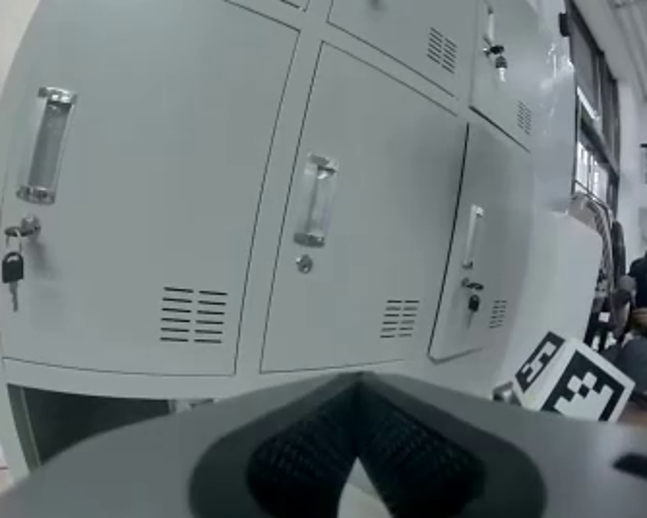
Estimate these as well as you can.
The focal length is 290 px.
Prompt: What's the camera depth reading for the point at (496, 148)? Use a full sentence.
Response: Measured from the camera, the point at (496, 148) is 48.8 cm away.

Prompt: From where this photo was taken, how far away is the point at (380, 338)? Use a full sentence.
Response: The distance from the camera to the point at (380, 338) comes out to 42.9 cm.

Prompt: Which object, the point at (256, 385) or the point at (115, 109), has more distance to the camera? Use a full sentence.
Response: Of the point at (256, 385) and the point at (115, 109), the one farther from the camera is the point at (256, 385).

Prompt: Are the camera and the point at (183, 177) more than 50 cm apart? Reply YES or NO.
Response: NO

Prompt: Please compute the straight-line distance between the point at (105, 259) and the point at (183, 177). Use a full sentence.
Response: The point at (105, 259) and the point at (183, 177) sit about 11.1 cm from each other.

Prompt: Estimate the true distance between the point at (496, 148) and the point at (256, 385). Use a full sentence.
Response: The estimated distance from the point at (256, 385) to the point at (496, 148) is 57.7 cm.

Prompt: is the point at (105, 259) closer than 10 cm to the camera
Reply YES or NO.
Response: NO

